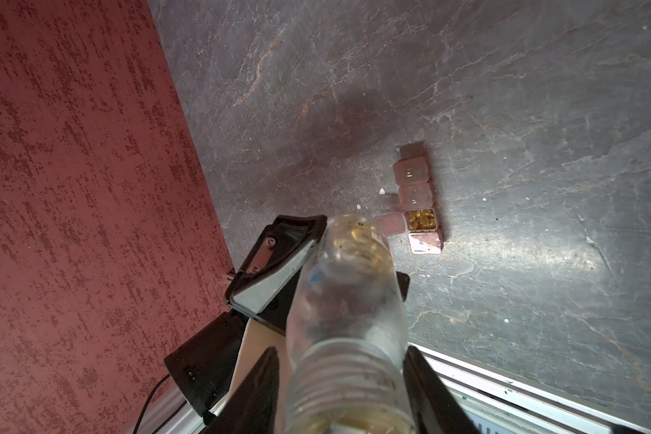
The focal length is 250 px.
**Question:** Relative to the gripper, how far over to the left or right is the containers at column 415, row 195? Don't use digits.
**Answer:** Right by ninety-eight millimetres

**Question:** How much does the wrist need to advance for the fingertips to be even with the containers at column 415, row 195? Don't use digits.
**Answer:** Two hundred twenty-two millimetres

